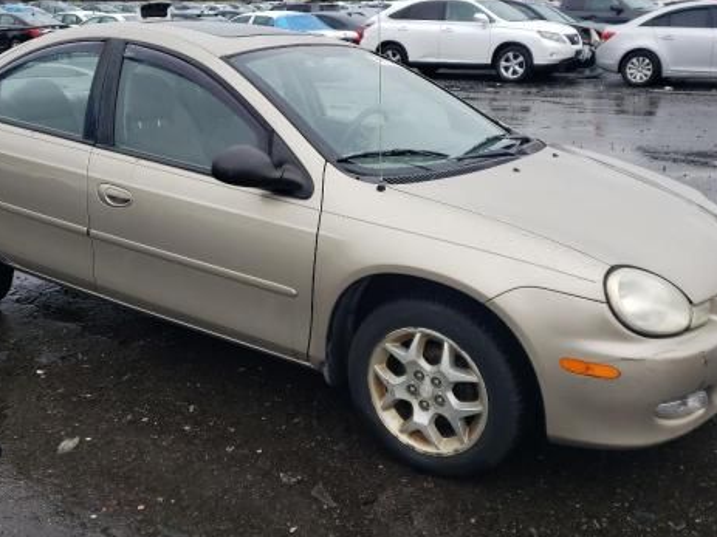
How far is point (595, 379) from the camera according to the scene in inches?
111

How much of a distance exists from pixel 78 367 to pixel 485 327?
217 cm

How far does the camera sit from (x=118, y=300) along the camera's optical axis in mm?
3965

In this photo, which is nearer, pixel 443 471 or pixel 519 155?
pixel 443 471

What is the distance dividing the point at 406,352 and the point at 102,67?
2050 mm

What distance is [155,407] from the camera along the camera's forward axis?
373cm

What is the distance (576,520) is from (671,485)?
0.46 meters

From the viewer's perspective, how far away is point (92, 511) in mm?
3011

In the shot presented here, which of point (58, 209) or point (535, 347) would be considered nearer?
point (535, 347)

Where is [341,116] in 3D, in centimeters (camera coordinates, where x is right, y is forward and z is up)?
(-8, 372, 67)

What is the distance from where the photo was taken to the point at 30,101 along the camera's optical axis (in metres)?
4.28

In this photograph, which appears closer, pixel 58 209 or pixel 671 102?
pixel 58 209

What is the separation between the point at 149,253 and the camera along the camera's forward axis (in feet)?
12.1

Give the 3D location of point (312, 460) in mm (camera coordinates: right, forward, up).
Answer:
(-183, 3340, -753)

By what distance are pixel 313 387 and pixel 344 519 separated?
1011mm

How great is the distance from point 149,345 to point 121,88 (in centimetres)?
132

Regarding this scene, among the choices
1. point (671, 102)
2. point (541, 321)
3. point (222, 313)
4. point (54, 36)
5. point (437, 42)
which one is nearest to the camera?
point (541, 321)

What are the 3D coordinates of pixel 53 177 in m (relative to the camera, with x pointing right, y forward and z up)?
(-1.46, 3.98, 0.44)

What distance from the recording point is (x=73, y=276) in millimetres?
4081

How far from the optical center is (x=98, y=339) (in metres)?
4.44

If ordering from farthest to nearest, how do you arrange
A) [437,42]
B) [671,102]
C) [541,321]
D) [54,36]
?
1. [437,42]
2. [671,102]
3. [54,36]
4. [541,321]

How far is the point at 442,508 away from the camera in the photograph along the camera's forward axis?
3.04m

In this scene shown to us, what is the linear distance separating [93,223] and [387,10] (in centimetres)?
1594
